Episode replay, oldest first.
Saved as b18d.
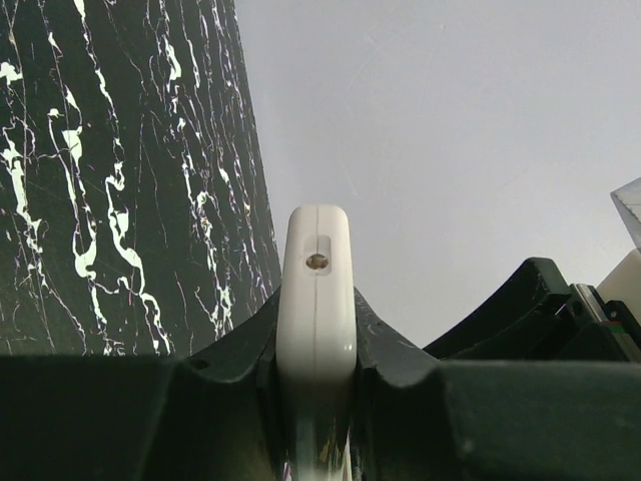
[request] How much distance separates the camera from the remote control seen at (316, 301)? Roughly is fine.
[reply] Approx. 9 centimeters.
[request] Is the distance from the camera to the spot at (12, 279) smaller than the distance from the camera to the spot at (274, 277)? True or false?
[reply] True.
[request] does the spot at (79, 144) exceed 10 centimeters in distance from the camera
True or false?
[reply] True.
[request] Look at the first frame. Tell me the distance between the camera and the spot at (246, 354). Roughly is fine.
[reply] Approx. 8 centimeters.
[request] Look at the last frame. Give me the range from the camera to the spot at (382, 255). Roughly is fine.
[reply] Approx. 73 centimeters.
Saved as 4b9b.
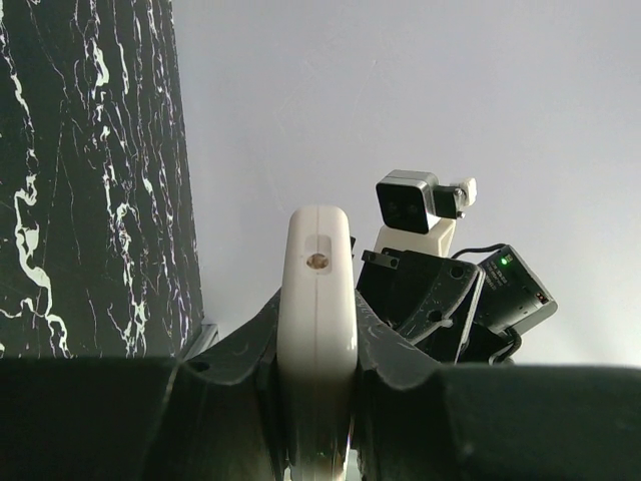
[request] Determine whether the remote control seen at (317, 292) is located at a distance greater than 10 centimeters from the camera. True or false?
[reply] False.
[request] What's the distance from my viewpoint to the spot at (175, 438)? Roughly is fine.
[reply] Approx. 4 centimeters.
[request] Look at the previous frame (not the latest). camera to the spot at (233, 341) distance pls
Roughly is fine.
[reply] Approx. 9 centimeters.
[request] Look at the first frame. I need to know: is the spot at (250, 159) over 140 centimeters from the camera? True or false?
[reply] False.
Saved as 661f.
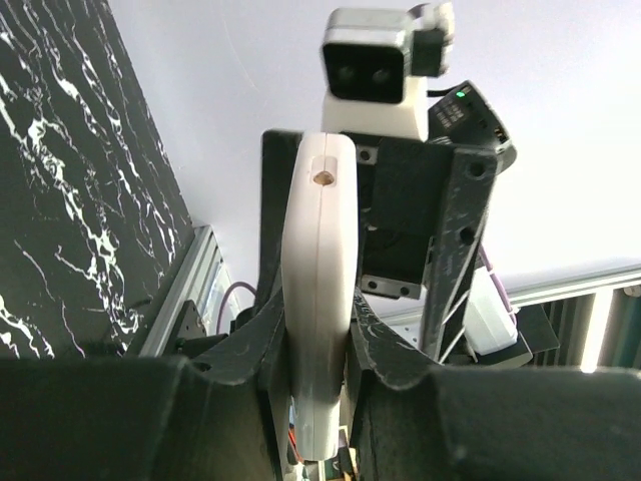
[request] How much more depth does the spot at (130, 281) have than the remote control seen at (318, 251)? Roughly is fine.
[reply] Approx. 33 centimeters.
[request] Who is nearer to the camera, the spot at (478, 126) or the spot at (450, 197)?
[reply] The spot at (450, 197).
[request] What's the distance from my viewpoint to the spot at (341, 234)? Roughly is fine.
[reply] Approx. 8 centimeters.
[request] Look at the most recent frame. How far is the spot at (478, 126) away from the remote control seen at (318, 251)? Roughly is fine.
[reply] Approx. 22 centimeters.
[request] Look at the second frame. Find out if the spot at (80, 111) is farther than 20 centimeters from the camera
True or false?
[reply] True.
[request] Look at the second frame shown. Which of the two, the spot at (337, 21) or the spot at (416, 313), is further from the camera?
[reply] The spot at (337, 21).
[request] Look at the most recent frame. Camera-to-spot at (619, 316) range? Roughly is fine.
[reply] Approx. 249 centimeters.
